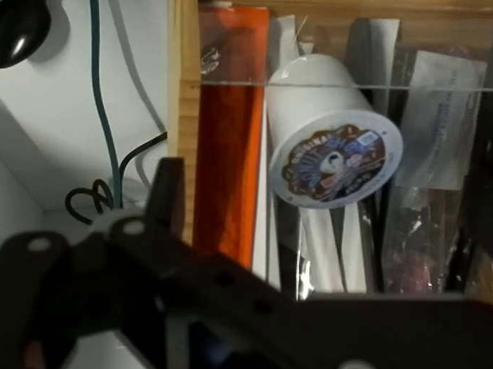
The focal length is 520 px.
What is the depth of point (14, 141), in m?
0.75
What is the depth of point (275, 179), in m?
0.19
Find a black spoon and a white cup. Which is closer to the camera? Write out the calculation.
Black spoon: at (16, 21), depth ≈ 54.0 cm
White cup: at (337, 142), depth ≈ 18.8 cm
Compare the depths: 18.8 < 54.0
Closer: white cup
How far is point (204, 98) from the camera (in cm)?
21.8
